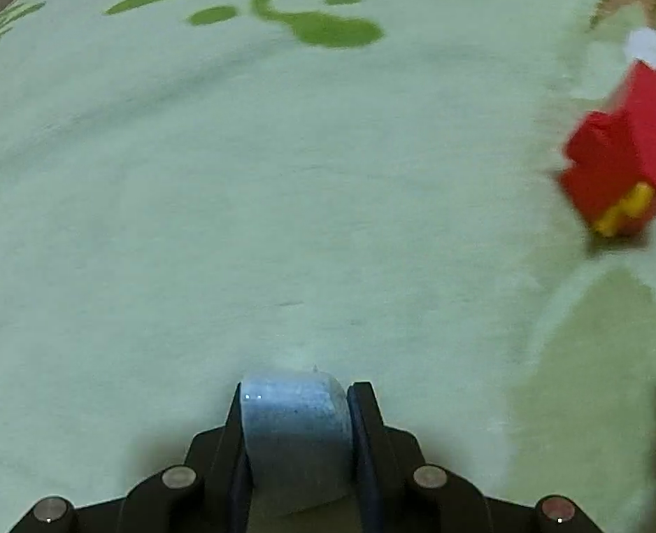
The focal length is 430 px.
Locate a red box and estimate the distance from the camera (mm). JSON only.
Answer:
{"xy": [639, 153], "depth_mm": 110}

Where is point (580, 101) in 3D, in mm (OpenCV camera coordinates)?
(123, -81, 172)

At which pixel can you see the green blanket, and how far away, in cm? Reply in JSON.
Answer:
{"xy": [176, 208], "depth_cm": 14.6}

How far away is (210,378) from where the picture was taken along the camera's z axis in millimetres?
118

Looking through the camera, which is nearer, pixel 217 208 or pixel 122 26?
pixel 217 208

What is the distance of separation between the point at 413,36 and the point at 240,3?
10.7cm

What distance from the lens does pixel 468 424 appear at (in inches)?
4.28

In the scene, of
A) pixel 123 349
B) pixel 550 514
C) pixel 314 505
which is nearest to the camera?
pixel 550 514

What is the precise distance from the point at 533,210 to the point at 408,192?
0.153 feet

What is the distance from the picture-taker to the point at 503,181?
14.7 cm

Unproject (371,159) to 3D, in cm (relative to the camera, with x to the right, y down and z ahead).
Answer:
(1.6, -3.9, 15.3)

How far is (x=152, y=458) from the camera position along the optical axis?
106 millimetres

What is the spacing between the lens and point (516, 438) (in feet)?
0.35

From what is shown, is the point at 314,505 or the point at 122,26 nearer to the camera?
the point at 314,505

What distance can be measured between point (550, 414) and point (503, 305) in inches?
1.45

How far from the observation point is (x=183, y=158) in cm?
15.8

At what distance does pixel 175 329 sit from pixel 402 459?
0.08m

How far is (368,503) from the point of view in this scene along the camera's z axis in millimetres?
77

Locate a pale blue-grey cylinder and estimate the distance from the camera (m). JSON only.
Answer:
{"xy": [295, 439], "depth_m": 0.088}

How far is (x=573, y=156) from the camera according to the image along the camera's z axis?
13.9cm
